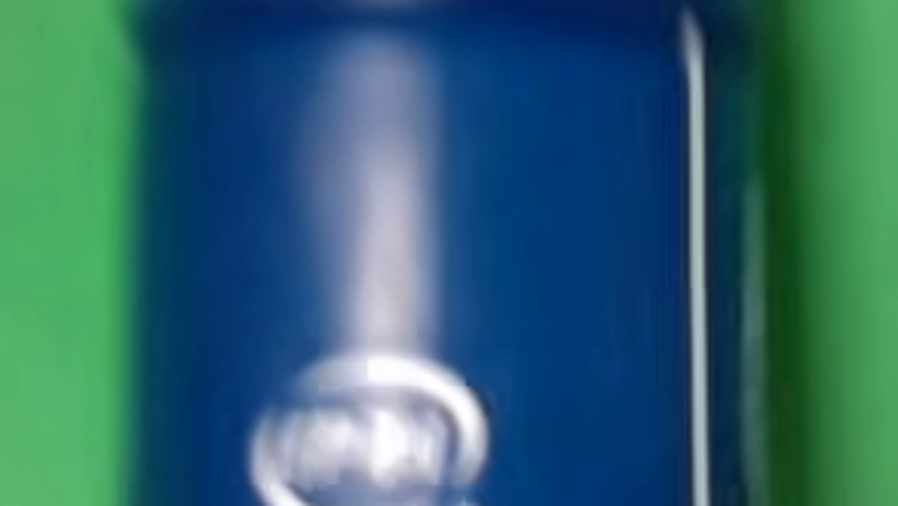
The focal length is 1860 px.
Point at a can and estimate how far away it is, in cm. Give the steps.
Position in the image: (442, 302)
Opposite edges: (136, 239), (752, 239)
Apparent size = 752 - 136 = 616 px
Actual size ≈ 4.4 cm
Depth = focal length * actual size / apparent size = 1860 * 4.4 / 616 = 13.3 cm
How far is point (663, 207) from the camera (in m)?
0.13
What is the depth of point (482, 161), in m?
0.12
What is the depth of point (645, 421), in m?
0.12
